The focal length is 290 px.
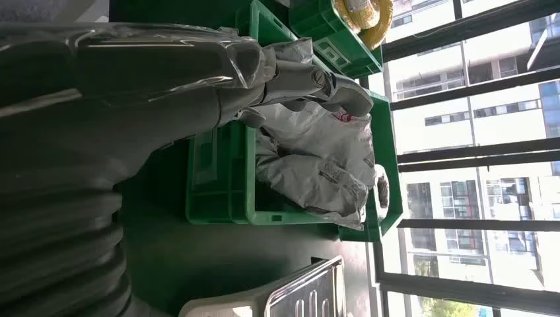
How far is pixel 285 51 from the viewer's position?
468mm
